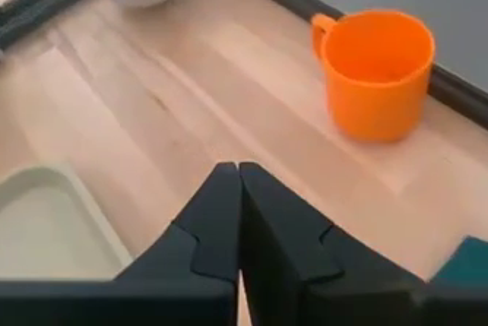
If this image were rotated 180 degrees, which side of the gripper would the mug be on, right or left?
Left.
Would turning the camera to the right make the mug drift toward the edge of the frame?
No.
